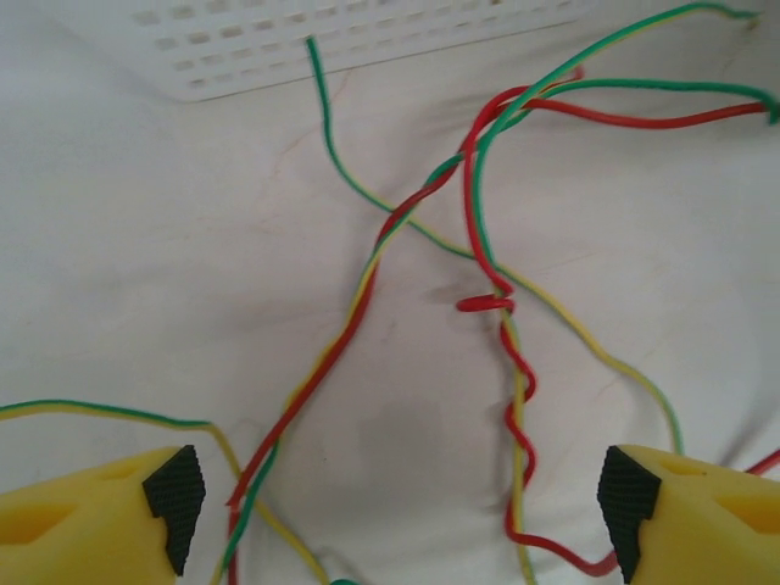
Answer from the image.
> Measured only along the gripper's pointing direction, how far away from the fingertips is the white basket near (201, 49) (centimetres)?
10.9 centimetres
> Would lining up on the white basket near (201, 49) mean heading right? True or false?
false
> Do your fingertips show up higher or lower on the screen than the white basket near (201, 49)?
lower
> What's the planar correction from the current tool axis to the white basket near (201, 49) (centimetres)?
6.6 centimetres left / 7.6 centimetres up
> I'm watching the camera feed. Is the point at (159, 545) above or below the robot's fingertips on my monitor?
below
